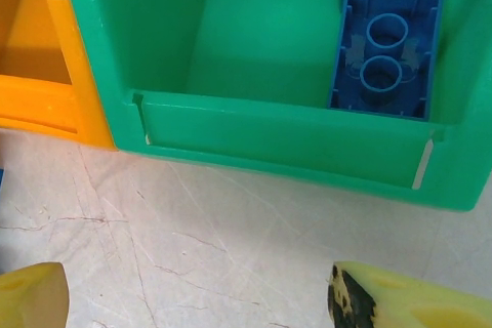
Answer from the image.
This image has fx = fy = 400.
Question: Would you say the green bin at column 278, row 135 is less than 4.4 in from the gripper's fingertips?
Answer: yes

